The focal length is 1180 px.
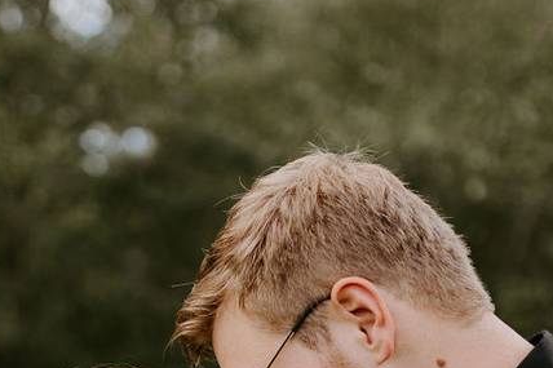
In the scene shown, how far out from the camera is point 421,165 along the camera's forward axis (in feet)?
54.9

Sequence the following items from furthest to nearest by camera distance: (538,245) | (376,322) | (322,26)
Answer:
(322,26) > (538,245) > (376,322)

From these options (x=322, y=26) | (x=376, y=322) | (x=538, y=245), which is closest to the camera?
(x=376, y=322)

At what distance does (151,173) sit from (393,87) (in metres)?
5.21

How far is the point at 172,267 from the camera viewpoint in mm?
22267

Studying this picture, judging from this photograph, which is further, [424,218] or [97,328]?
[97,328]

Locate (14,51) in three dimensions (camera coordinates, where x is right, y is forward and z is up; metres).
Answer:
(-4.49, 20.17, 2.28)

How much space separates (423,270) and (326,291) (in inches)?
9.4

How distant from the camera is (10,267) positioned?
22101 mm

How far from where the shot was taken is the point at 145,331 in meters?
22.2

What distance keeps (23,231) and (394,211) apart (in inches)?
761

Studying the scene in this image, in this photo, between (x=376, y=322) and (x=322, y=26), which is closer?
(x=376, y=322)

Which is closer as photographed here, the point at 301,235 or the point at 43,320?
the point at 301,235

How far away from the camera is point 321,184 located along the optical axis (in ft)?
9.96

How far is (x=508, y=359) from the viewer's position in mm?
2766

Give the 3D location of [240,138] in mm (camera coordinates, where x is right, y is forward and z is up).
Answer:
(-635, 21102, 808)

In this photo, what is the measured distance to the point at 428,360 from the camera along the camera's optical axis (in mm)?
2788

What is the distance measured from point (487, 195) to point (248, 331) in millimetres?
13148

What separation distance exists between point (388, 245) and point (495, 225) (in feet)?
56.4

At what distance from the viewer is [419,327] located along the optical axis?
2818 mm

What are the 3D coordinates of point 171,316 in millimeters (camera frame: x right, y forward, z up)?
(-1943, 21874, -2450)

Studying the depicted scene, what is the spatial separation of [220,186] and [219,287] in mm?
18177

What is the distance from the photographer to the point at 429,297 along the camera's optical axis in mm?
2852
